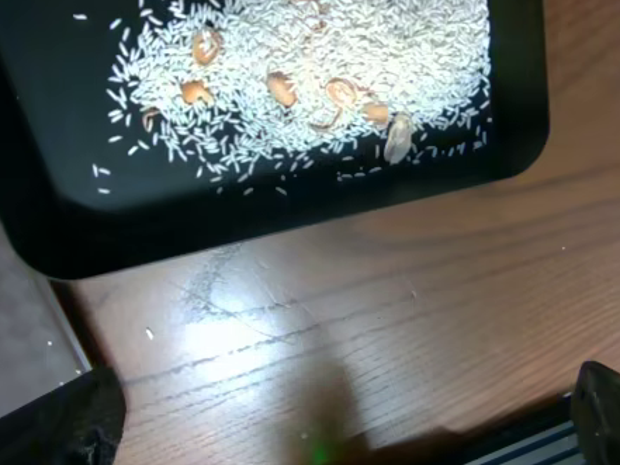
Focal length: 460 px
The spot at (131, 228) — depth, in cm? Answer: about 26 cm
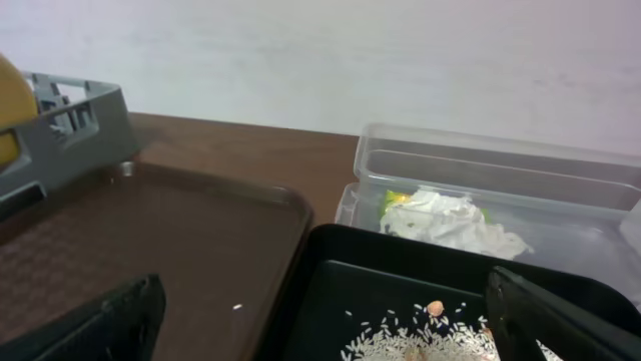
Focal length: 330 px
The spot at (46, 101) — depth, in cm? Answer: about 51 cm
